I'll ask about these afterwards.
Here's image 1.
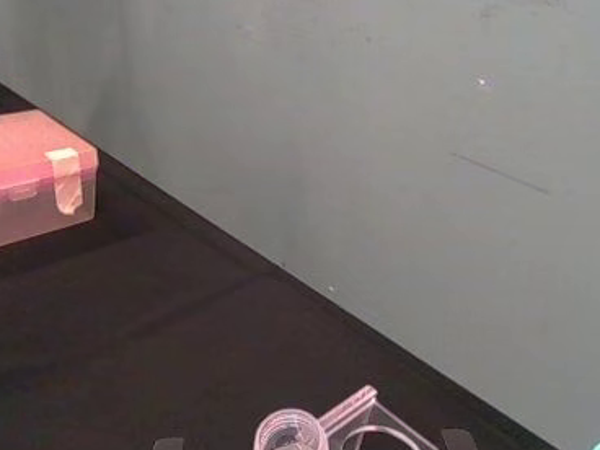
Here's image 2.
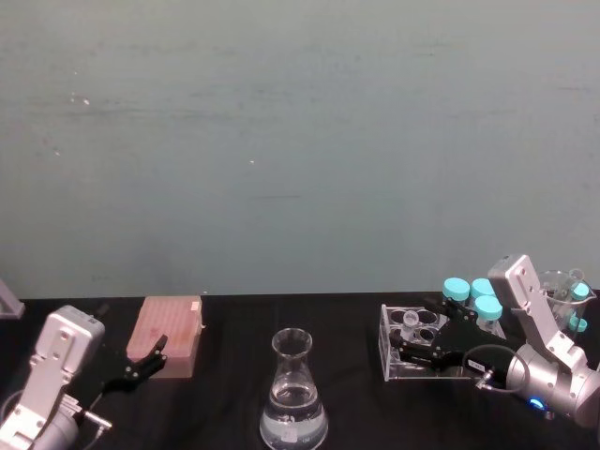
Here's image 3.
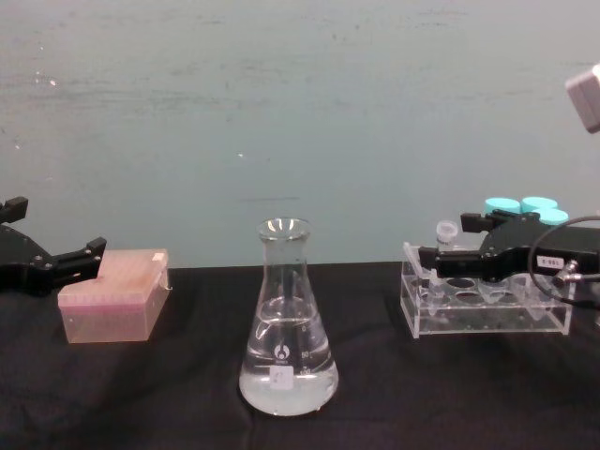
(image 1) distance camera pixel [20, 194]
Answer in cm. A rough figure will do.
Looks like 40 cm.

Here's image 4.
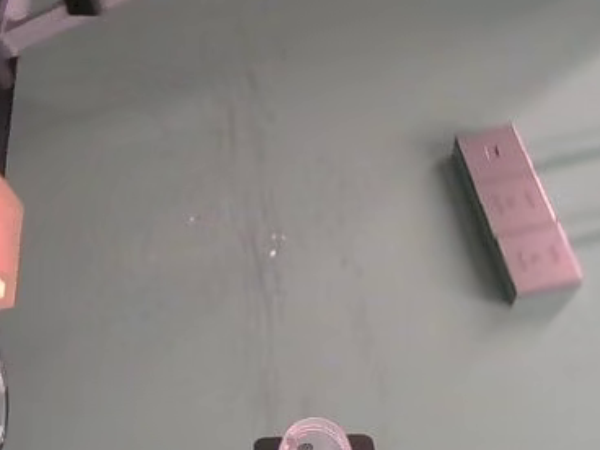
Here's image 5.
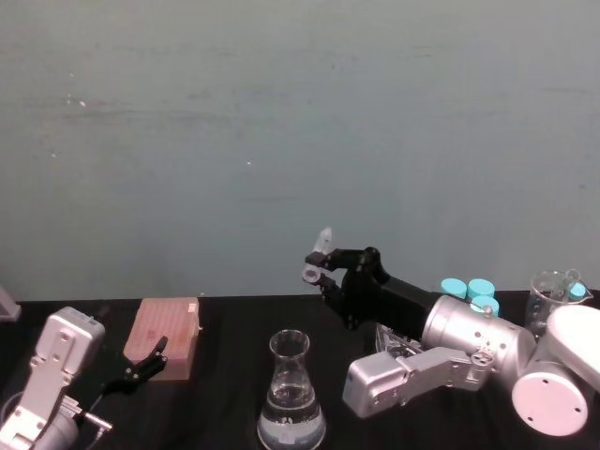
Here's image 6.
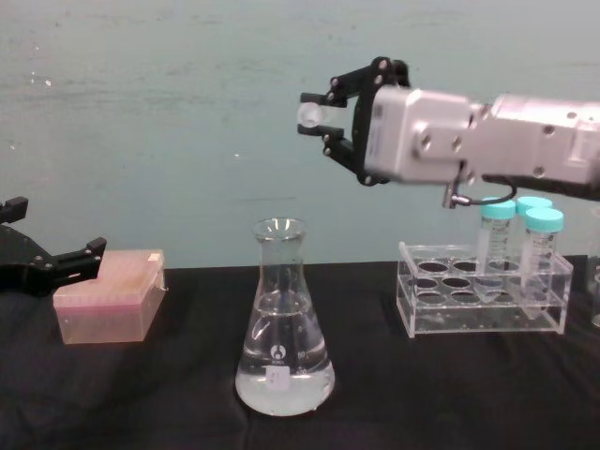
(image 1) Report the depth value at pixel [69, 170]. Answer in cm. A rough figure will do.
The depth is 42 cm.

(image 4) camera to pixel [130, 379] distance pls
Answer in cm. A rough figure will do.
About 81 cm from the camera.

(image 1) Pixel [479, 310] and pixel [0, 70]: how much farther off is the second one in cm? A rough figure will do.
64 cm more distance.

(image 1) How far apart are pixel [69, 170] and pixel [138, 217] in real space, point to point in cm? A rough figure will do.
That's roughly 7 cm.

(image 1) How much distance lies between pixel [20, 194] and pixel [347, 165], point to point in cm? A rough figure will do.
Best guess: 50 cm.

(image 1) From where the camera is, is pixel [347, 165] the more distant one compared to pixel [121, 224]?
Yes.

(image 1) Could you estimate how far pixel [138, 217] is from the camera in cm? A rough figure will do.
Close to 47 cm.

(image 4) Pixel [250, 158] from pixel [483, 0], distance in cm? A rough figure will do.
I get 49 cm.

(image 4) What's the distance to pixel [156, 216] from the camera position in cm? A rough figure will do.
That's 93 cm.

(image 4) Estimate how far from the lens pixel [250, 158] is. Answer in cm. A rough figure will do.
About 97 cm from the camera.

